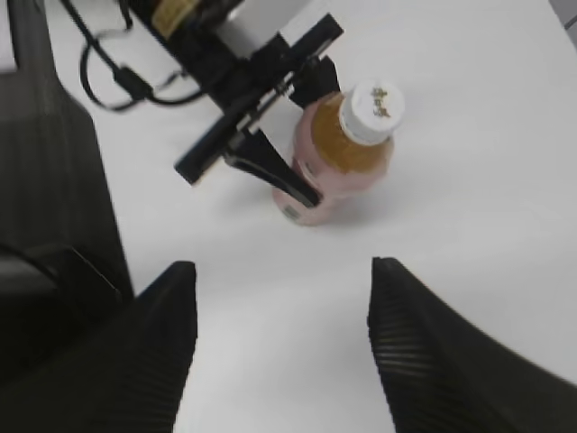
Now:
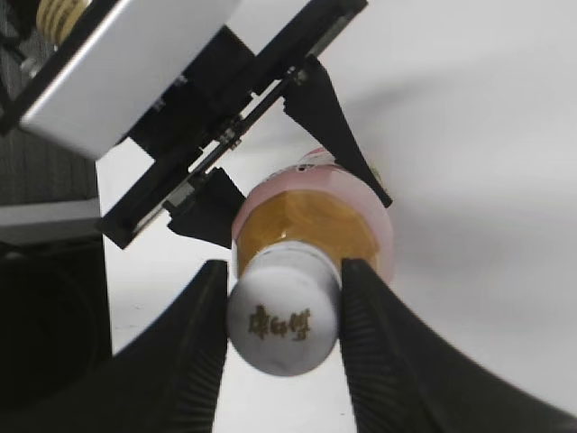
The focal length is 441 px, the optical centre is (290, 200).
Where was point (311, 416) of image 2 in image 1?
[313, 332]
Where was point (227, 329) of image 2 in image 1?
on the gripper
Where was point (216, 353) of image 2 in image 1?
on the gripper
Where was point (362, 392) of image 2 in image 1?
on the gripper
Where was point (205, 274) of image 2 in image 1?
on the gripper
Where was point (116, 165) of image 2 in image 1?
[127, 164]
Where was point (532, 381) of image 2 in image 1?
[453, 281]
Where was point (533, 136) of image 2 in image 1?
[425, 128]
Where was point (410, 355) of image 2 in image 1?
on the gripper
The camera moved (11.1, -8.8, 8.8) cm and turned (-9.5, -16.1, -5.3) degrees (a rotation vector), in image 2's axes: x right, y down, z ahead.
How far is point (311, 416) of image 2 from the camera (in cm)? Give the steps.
Same point in image 1: (313, 332)
Lens distortion: small
With the camera's turn undone = (313, 332) rotated by (9.5, 16.1, 5.3) degrees = (430, 267)
Parallax in y = 267 − 416 = -149 px
Pixels from centre = 267 − 200 = 67 px
Depth = (focal length × move down − pixels from centre × move ahead) ÷ parallax = (441 × (-8.8) − 67 × 8.8) ÷ (-149) = (-3880.8 − 589.6) ÷ (-149) = -4470.4 ÷ (-149) = 30.0 cm
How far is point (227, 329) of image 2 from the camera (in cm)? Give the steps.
Same point in image 1: it moves with the camera, so can't triangulate
Depth ≈ 10.7 cm
